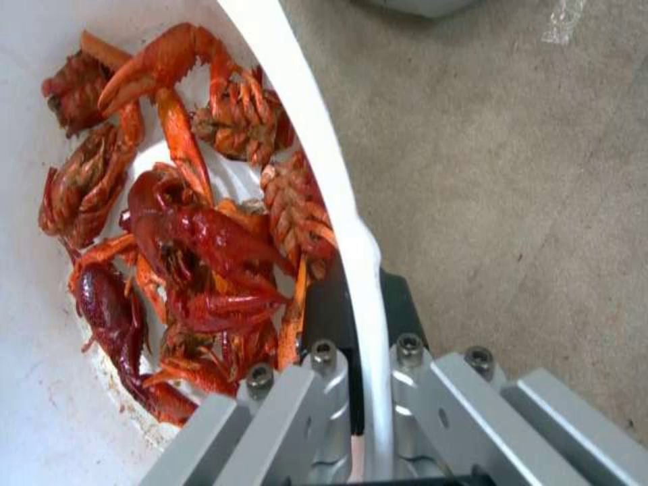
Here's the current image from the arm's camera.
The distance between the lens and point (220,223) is 14.0 cm.
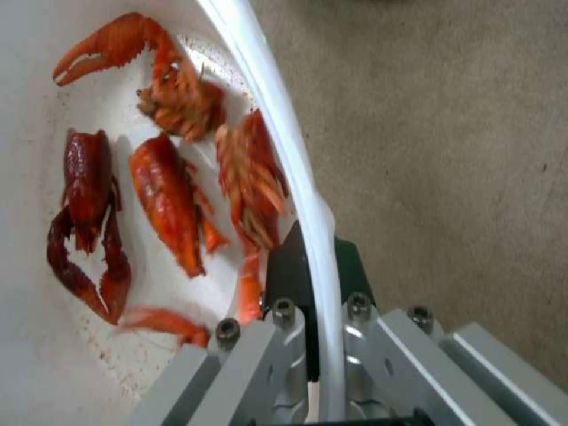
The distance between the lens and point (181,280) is 18.0 cm.
